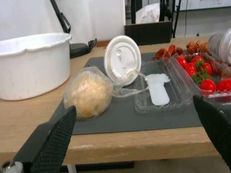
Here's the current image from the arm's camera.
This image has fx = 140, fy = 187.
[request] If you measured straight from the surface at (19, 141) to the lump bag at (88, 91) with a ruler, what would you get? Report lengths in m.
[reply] around 0.13 metres
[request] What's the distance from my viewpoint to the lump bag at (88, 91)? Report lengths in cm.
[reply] around 25 centimetres
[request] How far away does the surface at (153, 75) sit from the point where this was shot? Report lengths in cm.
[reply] around 37 centimetres
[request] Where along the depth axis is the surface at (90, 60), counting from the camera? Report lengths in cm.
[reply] around 57 centimetres
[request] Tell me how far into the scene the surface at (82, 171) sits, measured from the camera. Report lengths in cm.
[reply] around 110 centimetres
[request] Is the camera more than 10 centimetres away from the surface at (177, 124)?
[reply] yes
